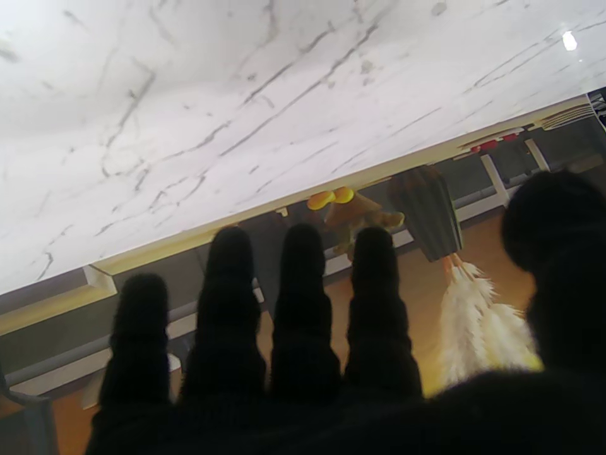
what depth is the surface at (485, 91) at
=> 273 millimetres
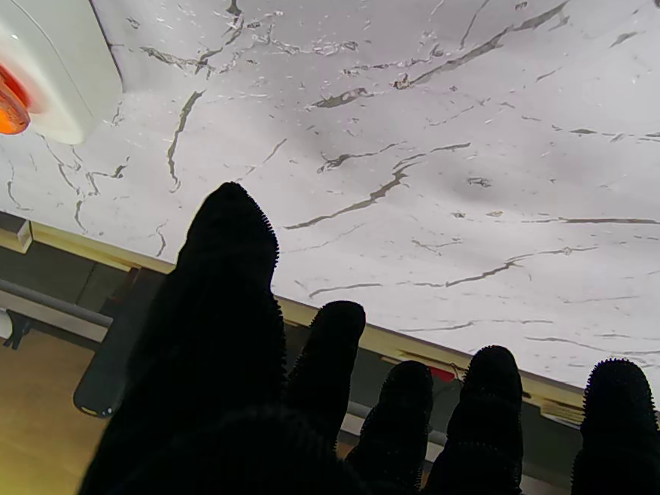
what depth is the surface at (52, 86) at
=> 164 millimetres
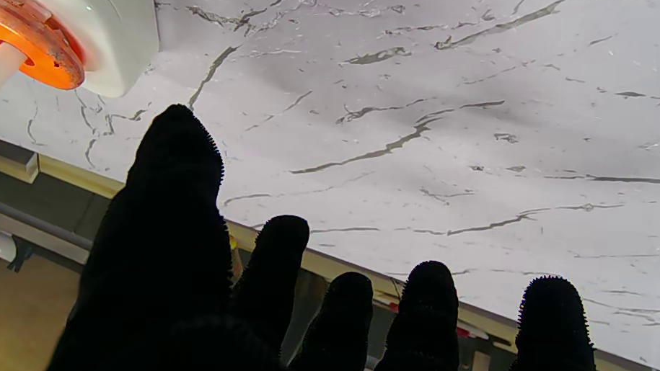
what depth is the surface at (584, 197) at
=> 180 millimetres
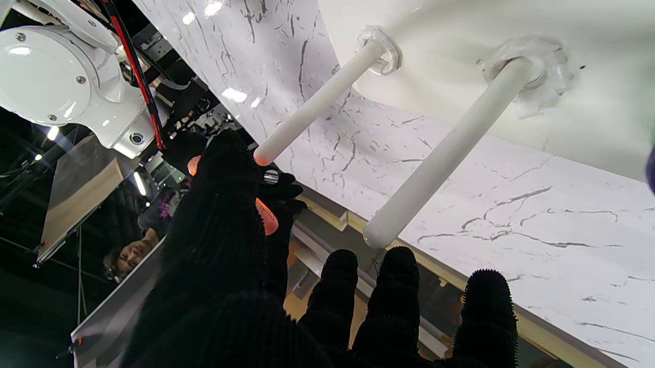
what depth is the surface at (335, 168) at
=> 487 millimetres
